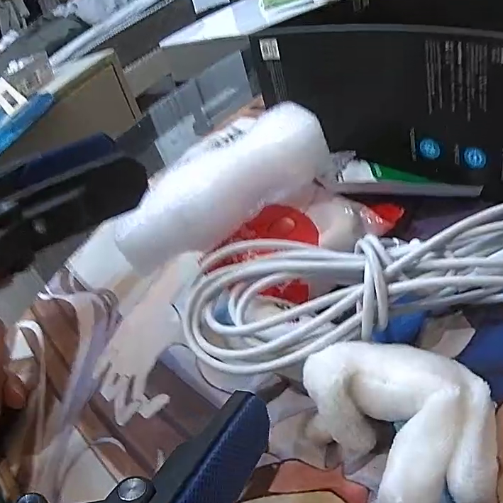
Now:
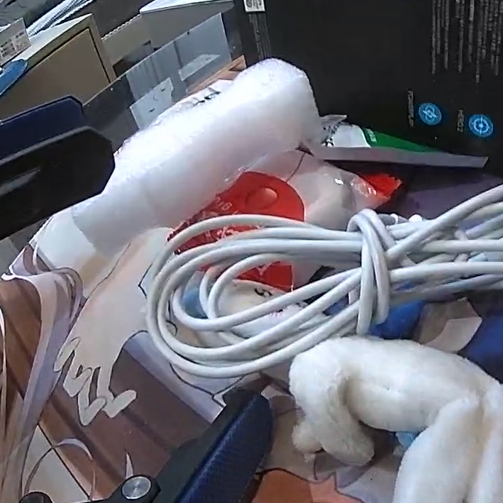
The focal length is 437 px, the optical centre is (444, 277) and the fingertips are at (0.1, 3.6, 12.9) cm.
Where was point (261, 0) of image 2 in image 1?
[276, 48]
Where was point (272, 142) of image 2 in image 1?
[289, 179]
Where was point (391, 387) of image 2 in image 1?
[387, 381]
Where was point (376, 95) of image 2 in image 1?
[381, 132]
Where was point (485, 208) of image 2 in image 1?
[473, 229]
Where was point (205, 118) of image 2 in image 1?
[229, 158]
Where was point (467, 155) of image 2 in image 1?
[464, 185]
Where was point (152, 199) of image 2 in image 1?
[186, 227]
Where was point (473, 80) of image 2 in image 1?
[465, 117]
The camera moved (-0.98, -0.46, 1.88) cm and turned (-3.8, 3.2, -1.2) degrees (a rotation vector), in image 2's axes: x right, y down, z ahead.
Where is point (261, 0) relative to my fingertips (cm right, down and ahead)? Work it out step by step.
Match in image 1: (276, 48)
Lens distortion: too large to triangulate
Estimated depth ≈ 15.0 cm
Right of the camera ≈ -8.0 cm
Down from the camera ≈ -12.1 cm
Offset = (right, down, depth) - fingertips = (-8.0, -12.1, 15.0) - (0.1, 3.6, 12.9) = (-8.1, -15.7, 2.1) cm
If I closed now, would that point be between the fingertips? no
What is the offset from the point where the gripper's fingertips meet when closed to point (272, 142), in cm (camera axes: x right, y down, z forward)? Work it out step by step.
Match in image 1: (289, 179)
Lens distortion: too large to triangulate
Estimated depth ≈ 12.9 cm
Right of the camera ≈ -5.6 cm
Down from the camera ≈ -4.4 cm
Offset = (right, down, depth) - fingertips = (-5.6, -4.4, 12.9) - (0.1, 3.6, 12.9) = (-5.7, -8.0, 0.0) cm
If I closed now, would that point be between the fingertips? no
